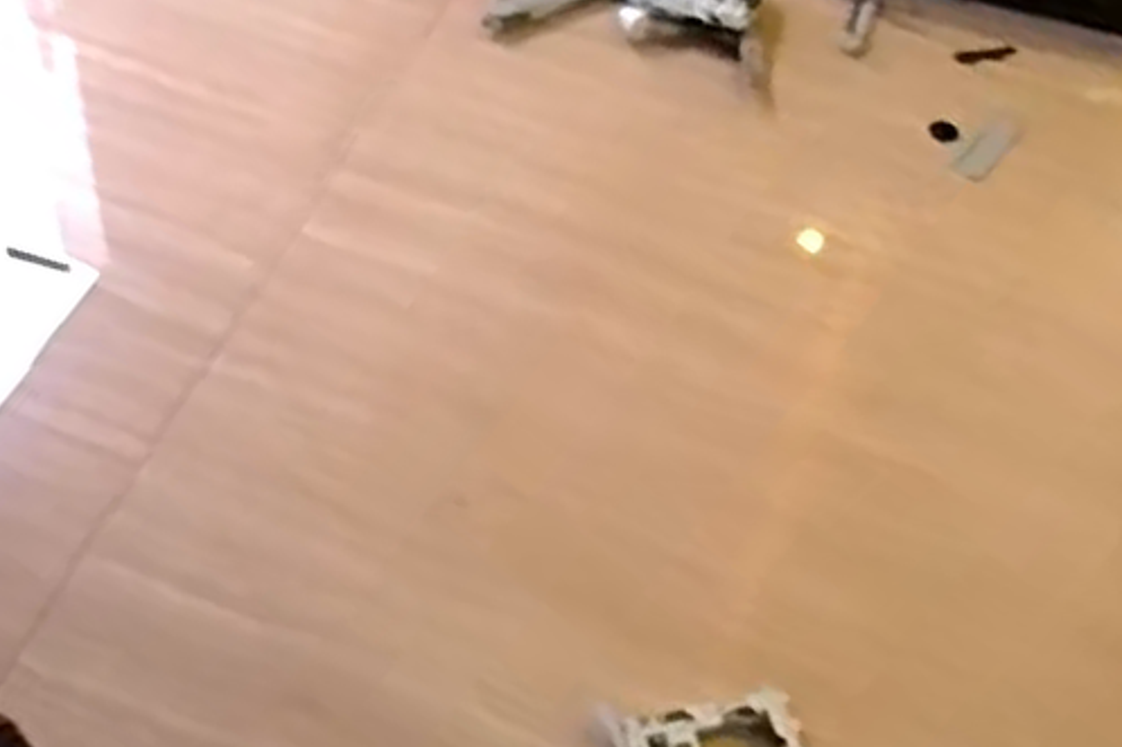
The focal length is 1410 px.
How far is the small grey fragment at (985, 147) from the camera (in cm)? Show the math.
Endpoints: (1007, 120), (962, 177)
Real size ≈ 7.1 cm
Size in the image = √((1007 − 962)² + (177 − 120)²) = 73 px
Distance = focal length × real size ÷ size in the image = 1410 × 7.1 ÷ 73 = 137.1 cm
